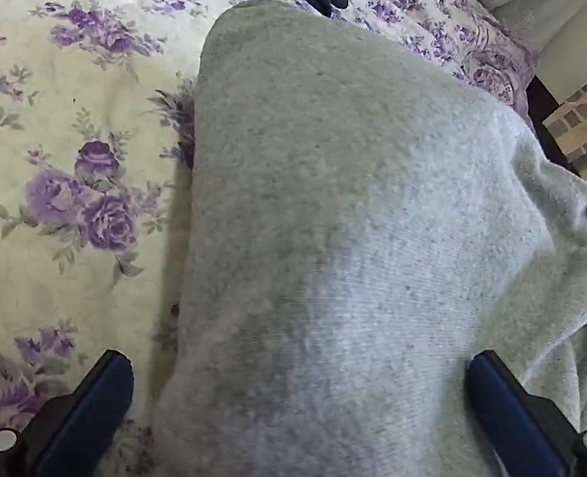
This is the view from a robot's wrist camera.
d_depth(the spot at pixel (32, 75), the spot at pixel (410, 366)) - 4 cm
the spot at pixel (235, 100) camera range - 12 cm
the spot at pixel (105, 61) depth value - 16 cm
